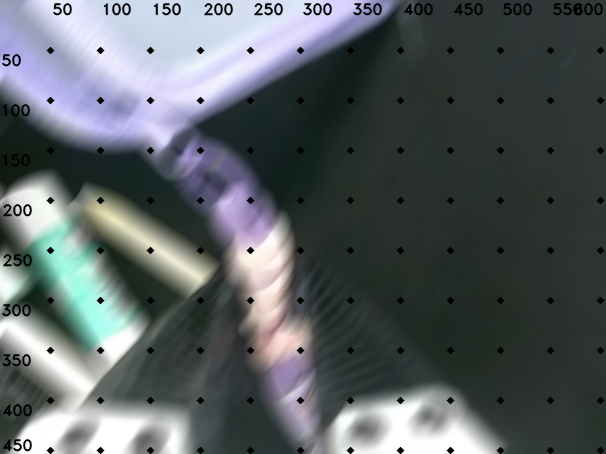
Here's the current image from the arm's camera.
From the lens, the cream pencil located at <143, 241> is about 19 centimeters away.
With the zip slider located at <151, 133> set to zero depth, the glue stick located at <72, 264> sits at 3 centimeters.
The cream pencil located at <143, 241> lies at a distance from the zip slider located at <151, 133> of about 7 centimeters.
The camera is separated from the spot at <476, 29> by 25 centimeters.
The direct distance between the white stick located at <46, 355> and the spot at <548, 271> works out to 25 centimeters.
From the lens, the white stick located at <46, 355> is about 17 centimeters away.
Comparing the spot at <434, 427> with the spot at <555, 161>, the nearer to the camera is the spot at <434, 427>.
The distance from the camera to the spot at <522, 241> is 24 centimeters.
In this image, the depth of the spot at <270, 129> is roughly 21 centimeters.
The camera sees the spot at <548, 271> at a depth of 24 centimeters.
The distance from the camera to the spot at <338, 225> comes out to 21 centimeters.
